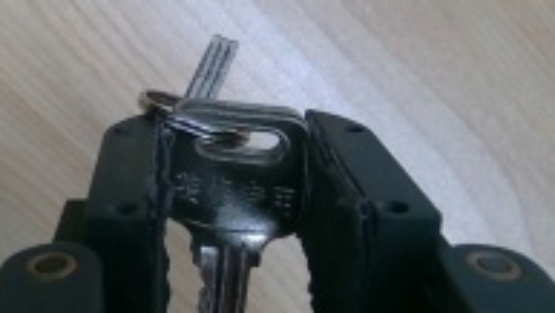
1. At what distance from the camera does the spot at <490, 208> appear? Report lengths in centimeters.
That's 22.0 centimeters.
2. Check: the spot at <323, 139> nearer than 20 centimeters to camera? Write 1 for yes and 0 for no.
1
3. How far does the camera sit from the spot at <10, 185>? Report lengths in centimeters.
Roughly 18.7 centimeters from the viewpoint.
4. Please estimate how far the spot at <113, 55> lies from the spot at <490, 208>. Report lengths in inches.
About 5.2 inches apart.
